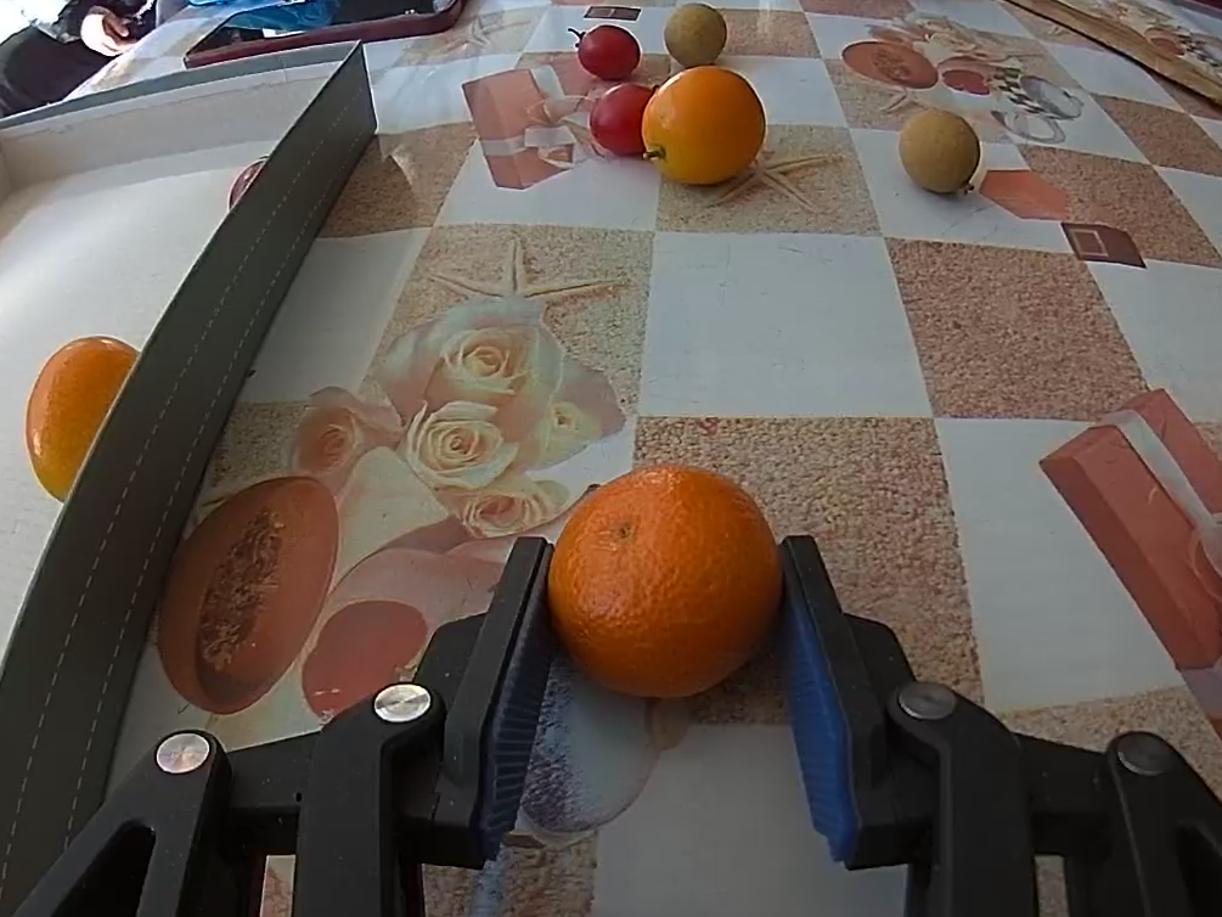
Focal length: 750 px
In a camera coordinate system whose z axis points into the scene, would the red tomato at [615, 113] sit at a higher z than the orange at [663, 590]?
yes
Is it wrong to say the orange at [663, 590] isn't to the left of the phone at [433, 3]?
no
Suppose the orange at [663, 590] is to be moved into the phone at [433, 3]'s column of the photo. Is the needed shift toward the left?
yes
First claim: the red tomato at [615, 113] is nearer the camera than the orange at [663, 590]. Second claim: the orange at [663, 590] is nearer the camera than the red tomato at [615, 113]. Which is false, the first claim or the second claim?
the first claim
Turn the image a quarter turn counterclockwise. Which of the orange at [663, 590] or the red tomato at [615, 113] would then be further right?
the orange
